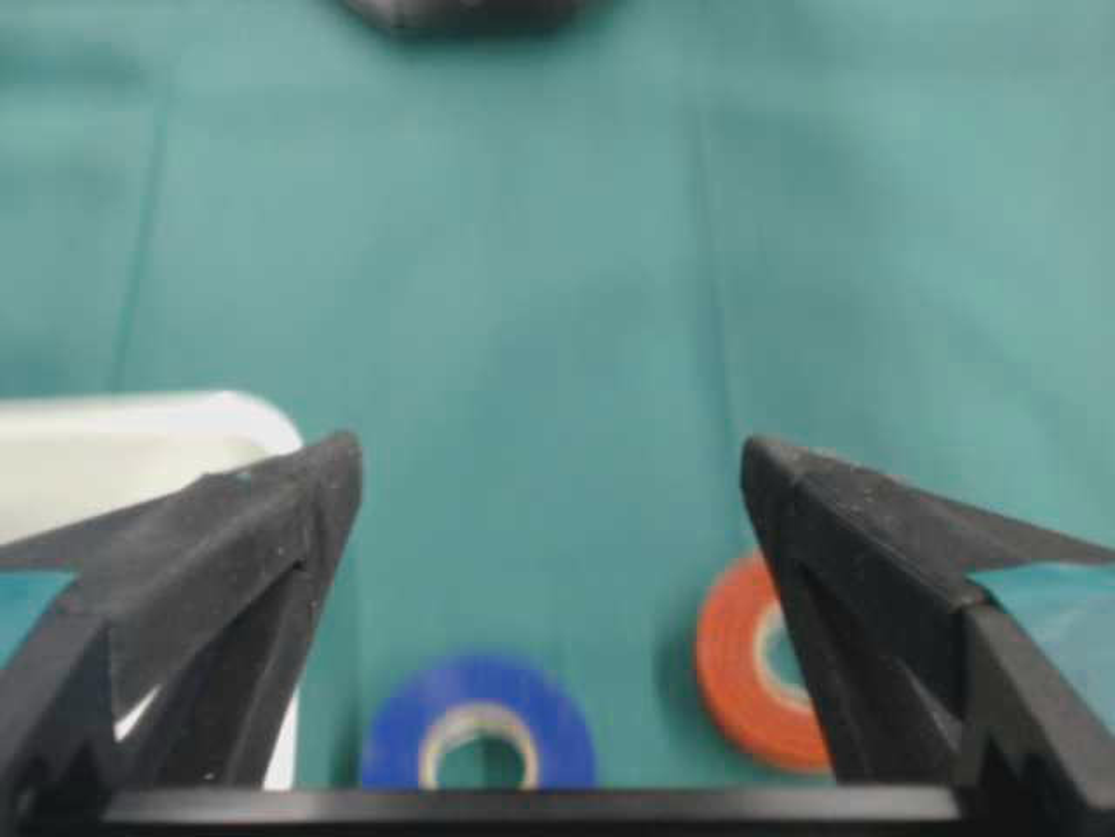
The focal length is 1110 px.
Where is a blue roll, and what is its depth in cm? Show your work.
Pixel: (471, 696)
Endpoints: (371, 721), (584, 721)
Size in pixels = 584 − 371 = 213 px
Real size ≈ 7.1 cm
Distance = focal length × real size ÷ size in pixels = 1110 × 7.1 ÷ 213 = 37.0 cm
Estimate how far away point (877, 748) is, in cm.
12.5
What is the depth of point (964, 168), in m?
0.505
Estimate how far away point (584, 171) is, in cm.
50.5
